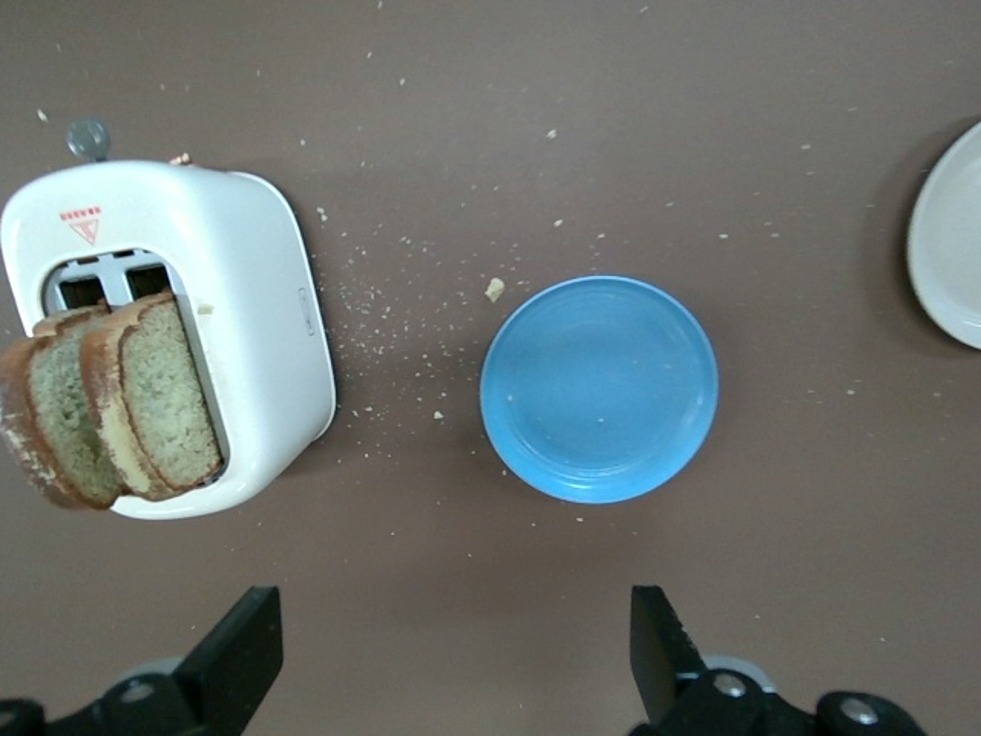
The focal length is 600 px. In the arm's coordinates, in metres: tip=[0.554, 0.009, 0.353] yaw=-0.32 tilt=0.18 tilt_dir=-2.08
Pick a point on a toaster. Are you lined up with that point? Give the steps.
Toaster: pixel (114, 230)
Going straight down, the gripper lands at: (496, 344)
Offset right in the picture ≈ -0.213 m
Offset up in the picture ≈ 0.098 m
Picture right, in the arm's axes = (cos(yaw), sin(yaw)) = (cos(-0.32), sin(-0.32)) = (0.949, -0.315)
Picture up, in the arm's axes = (-sin(yaw), cos(yaw)) = (0.315, 0.949)
Move = offset right * picture right + offset up * picture up = -0.213 * (0.949, -0.315) + 0.098 * (0.315, 0.949) = (-0.171, 0.160) m
Target = tip + move = (0.554, 0.009) + (-0.171, 0.160) = (0.383, 0.169) m
Distance to move = sqrt((-0.171)^2 + 0.160^2) = 0.234 m
Lined up (within 0.02 m)? 0.234 >= 0.02, so no
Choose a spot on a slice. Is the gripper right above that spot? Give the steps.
Slice: pixel (141, 382)
Going straight down, the gripper lands at: (496, 344)
Offset right in the picture ≈ -0.180 m
Offset up in the picture ≈ 0.022 m (as if seen from straight overhead; perspective puts the point's pixel below the landing spot)
Picture right, in the arm's axes = (cos(yaw), sin(yaw)) = (cos(-0.32), sin(-0.32)) = (0.949, -0.315)
Picture up, in the arm's axes = (-sin(yaw), cos(yaw)) = (0.315, 0.949)
Move = offset right * picture right + offset up * picture up = -0.180 * (0.949, -0.315) + 0.022 * (0.315, 0.949) = (-0.164, 0.078) m
Target = tip + move = (0.554, 0.009) + (-0.164, 0.078) = (0.390, 0.087) m
Distance to move = sqrt((-0.164)^2 + 0.078^2) = 0.182 m
Lined up (within 0.02 m)? 0.182 >= 0.02, so no
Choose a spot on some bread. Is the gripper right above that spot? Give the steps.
Bread: pixel (49, 433)
Going straight down, the gripper lands at: (496, 344)
Offset right in the picture ≈ -0.221 m
Offset up in the picture ≈ 0.000 m
Picture right, in the arm's axes = (cos(yaw), sin(yaw)) = (cos(-0.32), sin(-0.32)) = (0.949, -0.315)
Picture up, in the arm's axes = (-sin(yaw), cos(yaw)) = (0.315, 0.949)
Move = offset right * picture right + offset up * picture up = -0.221 * (0.949, -0.315) + 0.000 * (0.315, 0.949) = (-0.210, 0.070) m
Target = tip + move = (0.554, 0.009) + (-0.210, 0.070) = (0.344, 0.079) m
Distance to move = sqrt((-0.210)^2 + 0.070^2) = 0.221 m
Lined up (within 0.02 m)? 0.221 >= 0.02, so no
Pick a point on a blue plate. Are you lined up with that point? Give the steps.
Blue plate: pixel (601, 376)
Going straight down, the gripper lands at: (496, 344)
Offset right in the picture ≈ 0.089 m
Offset up in the picture ≈ -0.034 m
Picture right, in the arm's axes = (cos(yaw), sin(yaw)) = (cos(-0.32), sin(-0.32)) = (0.949, -0.315)
Picture up, in the arm's axes = (-sin(yaw), cos(yaw)) = (0.315, 0.949)
Move = offset right * picture right + offset up * picture up = 0.089 * (0.949, -0.315) + (-0.034) * (0.315, 0.949) = (0.074, -0.060) m
Target = tip + move = (0.554, 0.009) + (0.074, -0.060) = (0.628, -0.051) m
Distance to move = sqrt(0.074^2 + (-0.060)^2) = 0.095 m
Lined up (within 0.02 m)? 0.095 >= 0.02, so no
